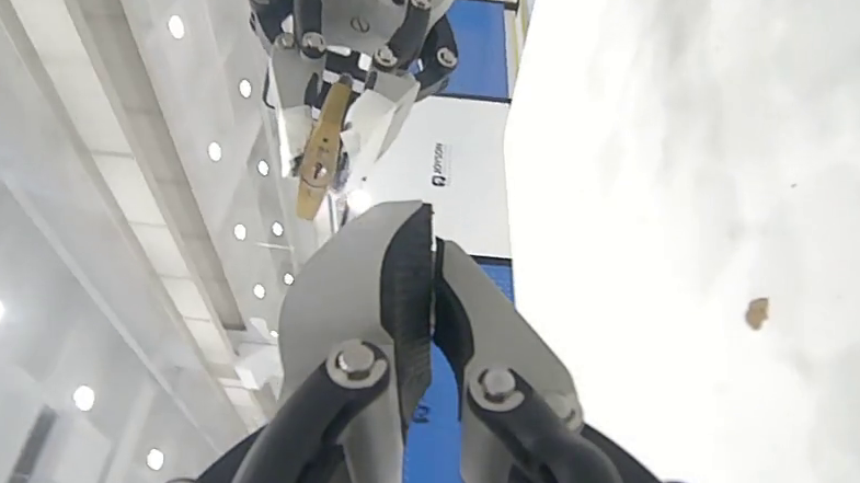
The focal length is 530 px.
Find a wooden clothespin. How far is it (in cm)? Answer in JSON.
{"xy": [317, 158], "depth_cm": 18.9}
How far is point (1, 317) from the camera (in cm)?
335.1
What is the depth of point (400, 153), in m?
3.283
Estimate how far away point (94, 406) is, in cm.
413.3
